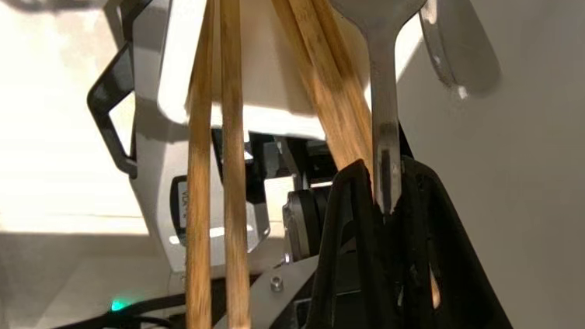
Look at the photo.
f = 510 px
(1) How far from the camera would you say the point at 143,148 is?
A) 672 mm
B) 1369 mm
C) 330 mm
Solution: A
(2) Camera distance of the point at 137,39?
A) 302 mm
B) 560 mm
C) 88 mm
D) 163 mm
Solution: B
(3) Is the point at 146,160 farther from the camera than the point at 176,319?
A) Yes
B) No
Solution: A
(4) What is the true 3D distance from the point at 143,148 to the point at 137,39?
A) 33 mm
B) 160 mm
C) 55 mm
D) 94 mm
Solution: B
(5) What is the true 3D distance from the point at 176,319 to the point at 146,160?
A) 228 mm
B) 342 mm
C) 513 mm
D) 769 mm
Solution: B
